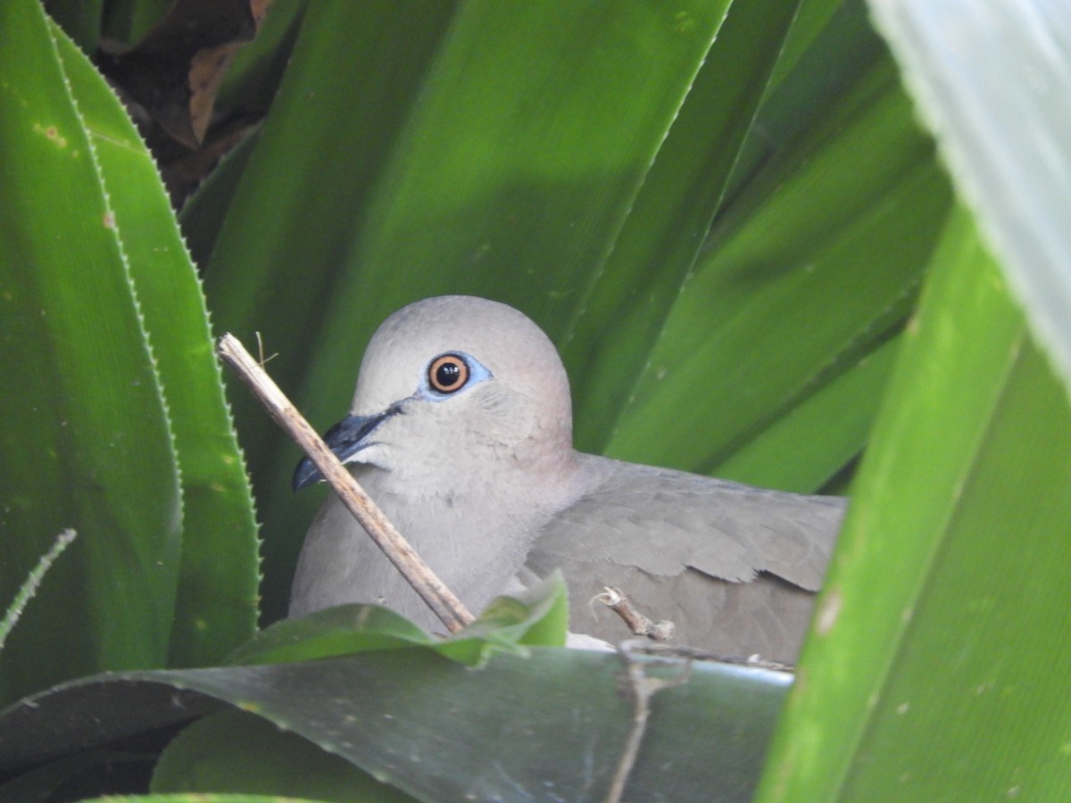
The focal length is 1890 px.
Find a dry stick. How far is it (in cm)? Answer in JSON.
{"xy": [344, 486], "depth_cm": 28.4}
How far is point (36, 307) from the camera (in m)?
0.283
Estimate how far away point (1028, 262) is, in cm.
16.7
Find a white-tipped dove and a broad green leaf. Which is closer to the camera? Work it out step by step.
White-tipped dove: at (547, 497), depth ≈ 39.2 cm
Broad green leaf: at (184, 386), depth ≈ 29.5 cm
Compare the depths: 29.5 < 39.2
Closer: broad green leaf
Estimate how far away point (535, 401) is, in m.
0.384
